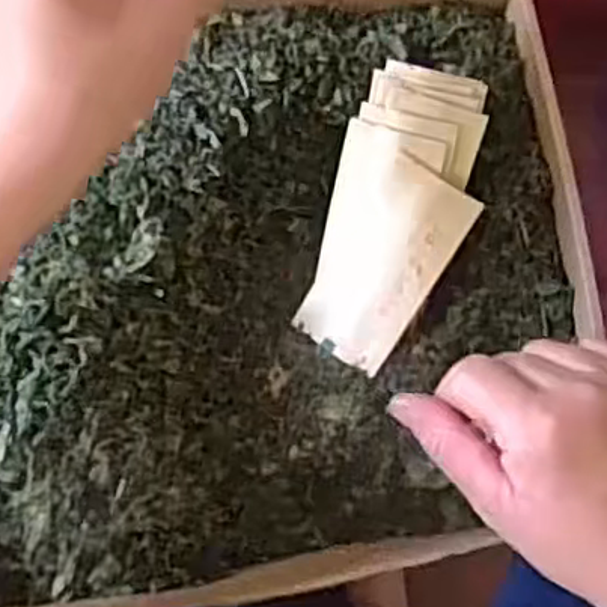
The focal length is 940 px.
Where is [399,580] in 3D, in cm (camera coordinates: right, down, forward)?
(10.3, 28.5, 100.3)

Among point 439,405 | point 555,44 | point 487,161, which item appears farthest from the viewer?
point 555,44

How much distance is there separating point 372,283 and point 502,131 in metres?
0.103

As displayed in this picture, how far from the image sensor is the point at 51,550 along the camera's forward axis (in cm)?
44.6

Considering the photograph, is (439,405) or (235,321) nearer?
(439,405)

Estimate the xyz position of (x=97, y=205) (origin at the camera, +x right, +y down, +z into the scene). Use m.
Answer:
(-0.097, -0.048, 0.461)

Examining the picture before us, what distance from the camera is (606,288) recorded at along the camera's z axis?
0.566m

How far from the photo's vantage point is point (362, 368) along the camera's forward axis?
0.495 meters

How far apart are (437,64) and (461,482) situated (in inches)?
8.58

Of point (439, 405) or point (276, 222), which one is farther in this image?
point (276, 222)

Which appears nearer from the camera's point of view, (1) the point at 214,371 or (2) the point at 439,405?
(2) the point at 439,405

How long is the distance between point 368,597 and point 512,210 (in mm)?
623

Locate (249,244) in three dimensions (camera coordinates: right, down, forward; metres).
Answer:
(-0.027, -0.031, 0.493)

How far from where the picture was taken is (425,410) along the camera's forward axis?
0.398 meters

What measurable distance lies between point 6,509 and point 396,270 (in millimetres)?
210

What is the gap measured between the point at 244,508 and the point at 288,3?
0.250 metres

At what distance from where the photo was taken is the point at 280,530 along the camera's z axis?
471 mm

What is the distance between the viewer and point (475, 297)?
0.473m

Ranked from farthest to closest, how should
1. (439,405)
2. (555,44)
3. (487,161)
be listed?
(555,44), (487,161), (439,405)

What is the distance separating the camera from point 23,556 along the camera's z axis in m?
0.447

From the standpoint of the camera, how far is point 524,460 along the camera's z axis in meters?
0.362

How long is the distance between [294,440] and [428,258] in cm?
11.6

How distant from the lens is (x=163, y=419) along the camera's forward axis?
46.2 cm
